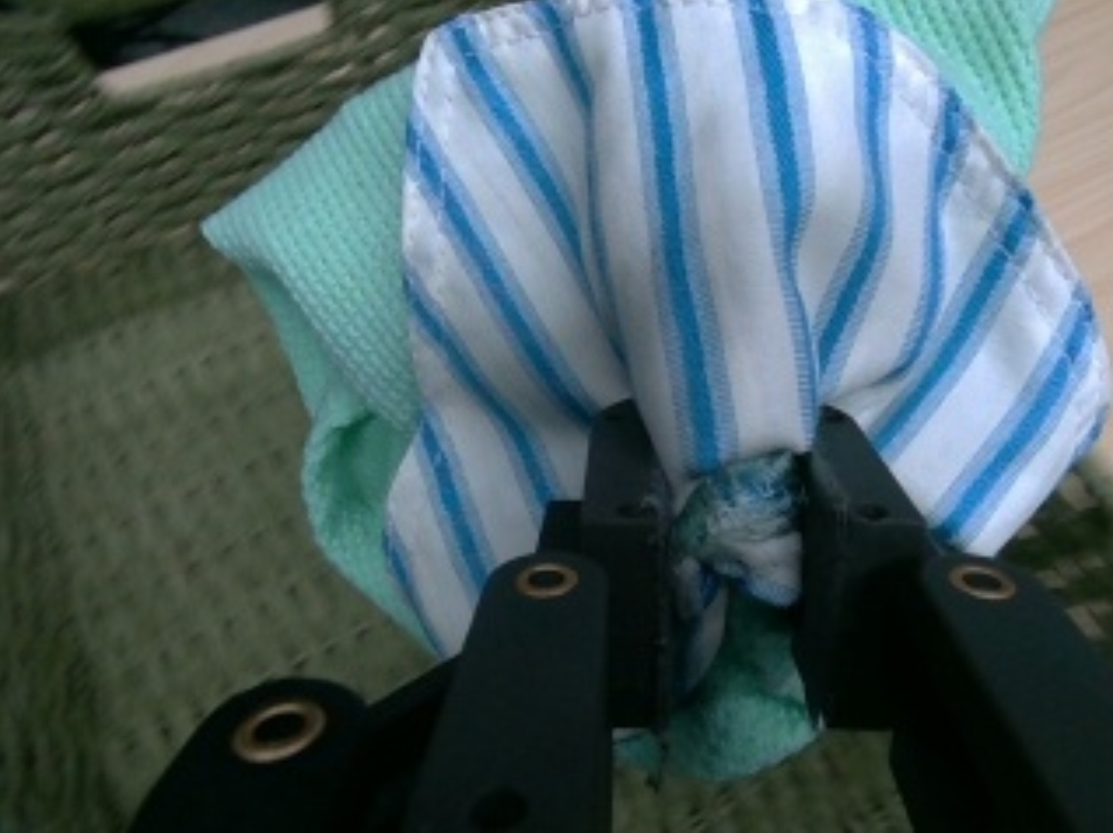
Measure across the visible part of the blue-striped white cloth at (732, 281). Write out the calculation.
Actual size ≈ 8.5 cm
Opposite edges: (415, 339), (1045, 224)
Apparent size = √((1045 − 415)² + (339 − 224)²) = 640 px
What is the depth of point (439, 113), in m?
0.10
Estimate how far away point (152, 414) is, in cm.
28.2
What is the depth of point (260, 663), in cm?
24.4
